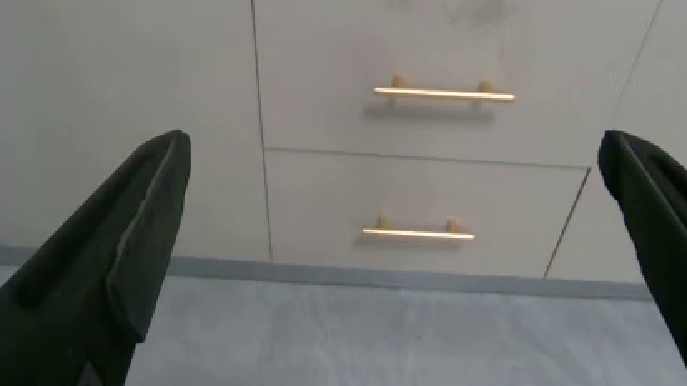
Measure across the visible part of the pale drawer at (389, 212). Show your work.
Physical span ≈ 42.6 cm
Edges: (270, 206), (562, 223)
Apparent span = √((562 - 270)² + (223 - 206)²) = 292 px
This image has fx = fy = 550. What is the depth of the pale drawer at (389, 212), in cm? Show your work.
Depth = focal length × physical span / apparent span = 550 × 42.6 / 292 = 80.2 cm
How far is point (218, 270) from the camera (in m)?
0.877
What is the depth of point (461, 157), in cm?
71.3
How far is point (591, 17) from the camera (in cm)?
58.6
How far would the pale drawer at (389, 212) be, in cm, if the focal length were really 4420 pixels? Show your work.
Depth = focal length × physical span / apparent span = 4420 × 42.6 / 292 = 644.8 cm
